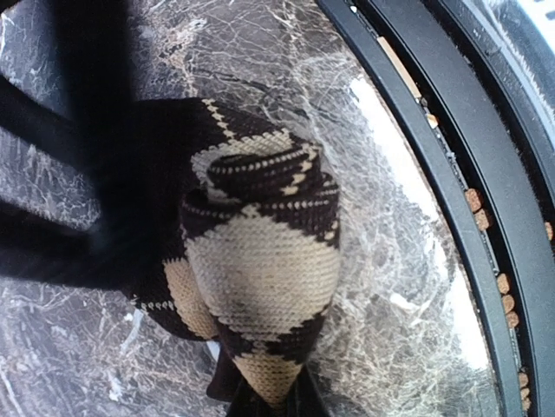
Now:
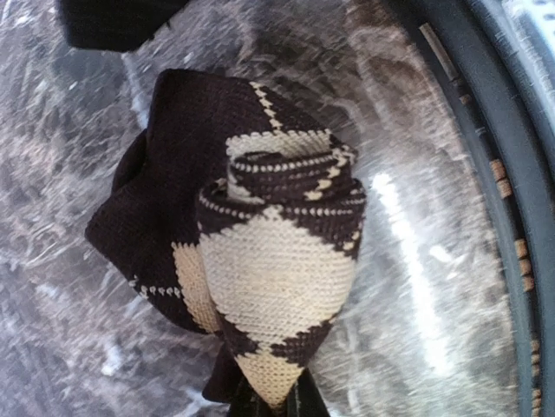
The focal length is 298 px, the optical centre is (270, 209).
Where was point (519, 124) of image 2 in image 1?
[505, 140]
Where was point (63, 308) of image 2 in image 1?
[74, 345]
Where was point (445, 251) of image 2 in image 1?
[406, 299]
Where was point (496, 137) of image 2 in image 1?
[474, 161]
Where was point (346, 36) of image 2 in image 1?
[291, 68]
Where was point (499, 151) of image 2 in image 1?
[477, 177]
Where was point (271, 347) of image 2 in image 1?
moved
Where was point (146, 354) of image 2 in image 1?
[141, 384]
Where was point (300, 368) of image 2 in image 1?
on the gripper
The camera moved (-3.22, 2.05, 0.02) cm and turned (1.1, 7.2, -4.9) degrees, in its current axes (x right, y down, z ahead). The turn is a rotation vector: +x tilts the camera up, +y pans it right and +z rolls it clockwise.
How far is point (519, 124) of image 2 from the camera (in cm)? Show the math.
In image 1: (505, 140)
Lens distortion: too large to triangulate
Depth ≈ 9.6 cm
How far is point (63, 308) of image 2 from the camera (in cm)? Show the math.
In image 1: (74, 345)
Lens distortion: too large to triangulate
Depth ≈ 11.2 cm
